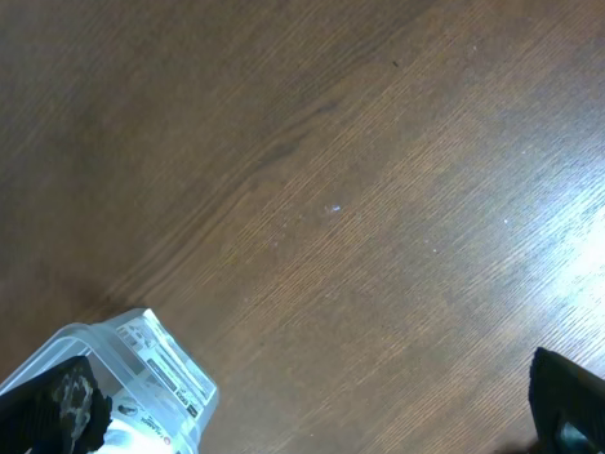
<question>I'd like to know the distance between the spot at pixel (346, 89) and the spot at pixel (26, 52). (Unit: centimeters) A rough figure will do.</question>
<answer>29 cm</answer>
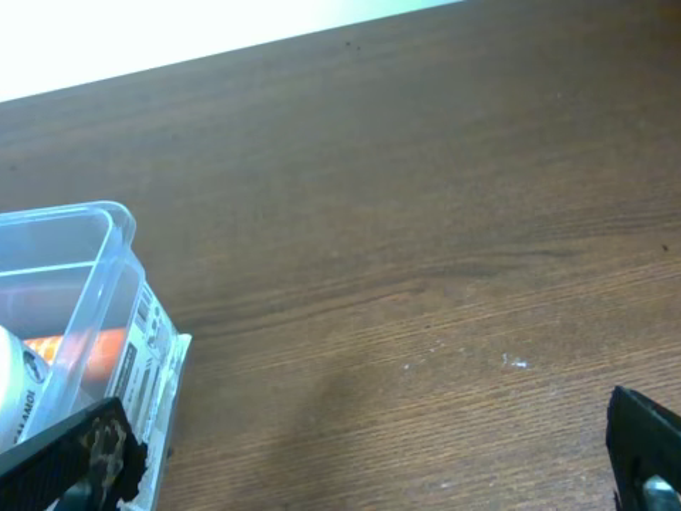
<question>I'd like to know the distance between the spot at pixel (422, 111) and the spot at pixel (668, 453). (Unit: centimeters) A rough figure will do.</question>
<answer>38 cm</answer>
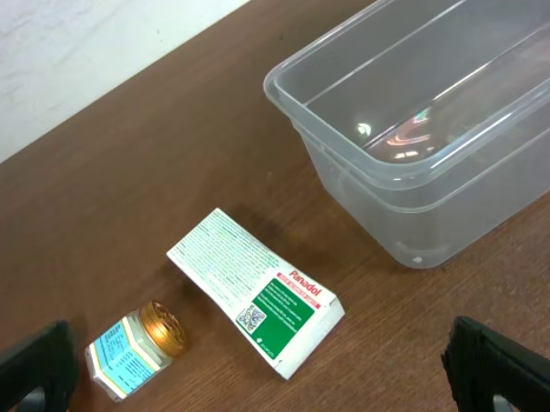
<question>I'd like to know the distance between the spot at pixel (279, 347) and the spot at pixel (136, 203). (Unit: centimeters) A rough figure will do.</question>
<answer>23 cm</answer>
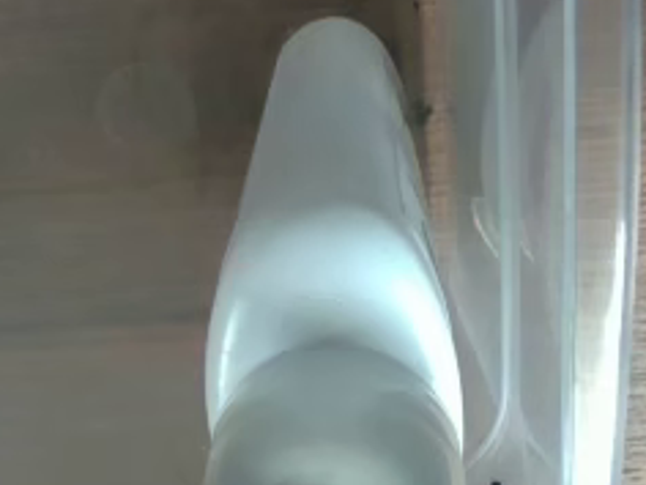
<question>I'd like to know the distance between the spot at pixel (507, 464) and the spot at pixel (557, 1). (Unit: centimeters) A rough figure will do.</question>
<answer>12 cm</answer>
